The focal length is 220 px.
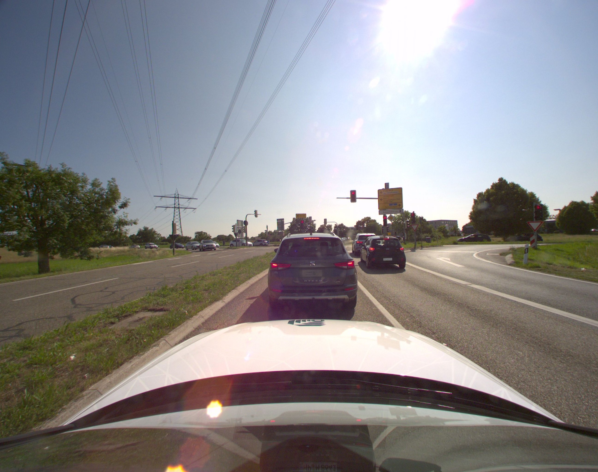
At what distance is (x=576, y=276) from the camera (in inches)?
298

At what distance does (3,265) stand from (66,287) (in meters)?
36.7

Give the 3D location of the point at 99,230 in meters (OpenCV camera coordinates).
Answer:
(-13.00, -0.24, 14.25)

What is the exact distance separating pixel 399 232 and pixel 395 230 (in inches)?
86.7

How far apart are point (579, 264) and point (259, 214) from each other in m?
37.5

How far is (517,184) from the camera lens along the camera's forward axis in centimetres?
3681

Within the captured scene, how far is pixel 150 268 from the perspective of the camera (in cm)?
1166

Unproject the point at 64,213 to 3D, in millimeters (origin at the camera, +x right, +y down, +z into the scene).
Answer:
(-11930, -1059, 11199)

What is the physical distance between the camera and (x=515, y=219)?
34730 mm

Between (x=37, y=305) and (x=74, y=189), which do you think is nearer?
(x=37, y=305)

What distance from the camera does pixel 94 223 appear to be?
515 inches

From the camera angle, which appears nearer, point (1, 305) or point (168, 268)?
point (1, 305)

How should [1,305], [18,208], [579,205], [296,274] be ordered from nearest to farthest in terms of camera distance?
[296,274] < [1,305] < [18,208] < [579,205]

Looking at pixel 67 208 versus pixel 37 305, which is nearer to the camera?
pixel 37 305

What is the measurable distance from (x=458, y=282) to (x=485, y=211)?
40358 mm

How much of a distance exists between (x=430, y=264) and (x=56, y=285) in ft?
48.3

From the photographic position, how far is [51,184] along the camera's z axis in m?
12.8

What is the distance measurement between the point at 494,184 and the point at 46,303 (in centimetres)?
5256

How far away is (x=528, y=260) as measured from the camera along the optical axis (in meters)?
11.0

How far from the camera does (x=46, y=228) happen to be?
1250cm

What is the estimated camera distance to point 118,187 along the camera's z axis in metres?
14.3

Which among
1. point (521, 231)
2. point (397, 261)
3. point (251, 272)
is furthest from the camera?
point (521, 231)

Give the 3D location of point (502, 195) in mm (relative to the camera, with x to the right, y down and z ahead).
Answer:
(31773, -6244, 35682)
